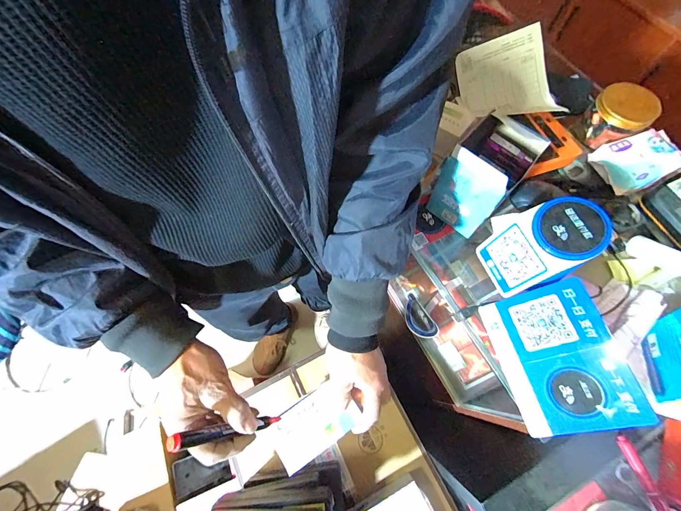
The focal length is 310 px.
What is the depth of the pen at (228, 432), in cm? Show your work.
Opposite edges: (165, 448), (279, 416)
Physical size across the line of sight ≈ 12.7 cm
Size in the image = √((279 − 165)² + (448 − 416)²) = 118 px
Distance = focal length × physical size ÷ size in the image = 310 × 12.7 ÷ 118 = 33.4 cm
